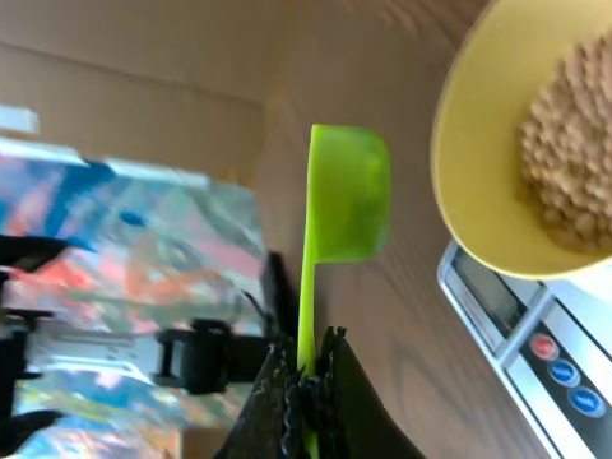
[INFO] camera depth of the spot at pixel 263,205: 0.86m
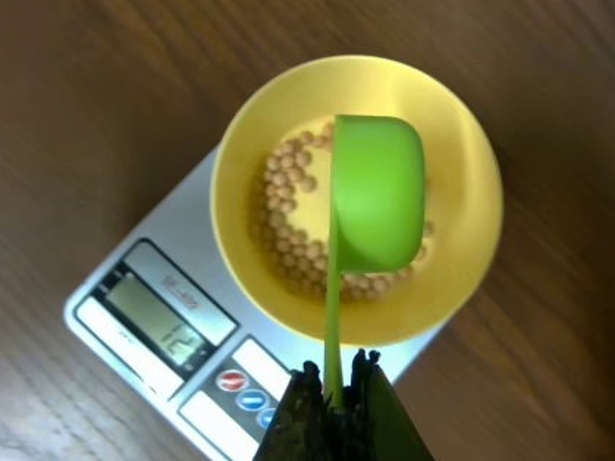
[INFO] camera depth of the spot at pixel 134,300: 0.24m
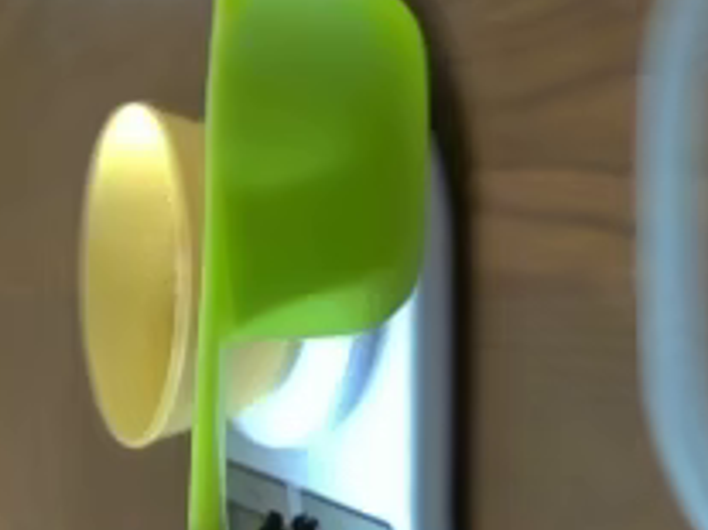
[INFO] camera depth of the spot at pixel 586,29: 0.31m
